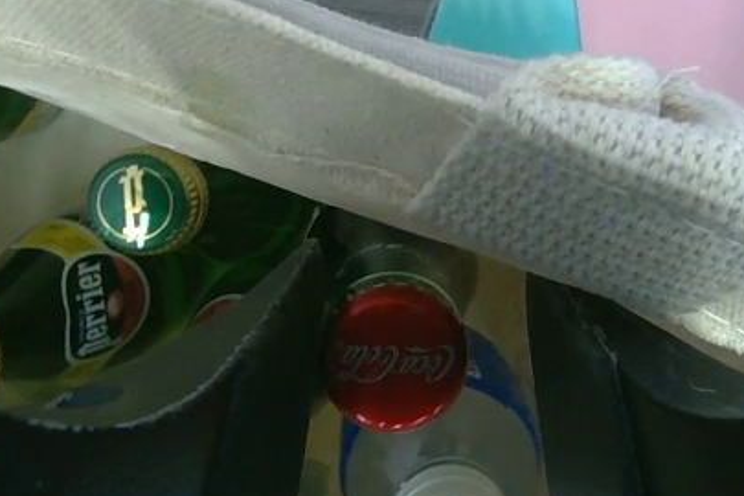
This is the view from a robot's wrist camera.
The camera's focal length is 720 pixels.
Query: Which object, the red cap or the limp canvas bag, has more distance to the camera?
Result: The red cap.
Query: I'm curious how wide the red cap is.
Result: 24 millimetres.
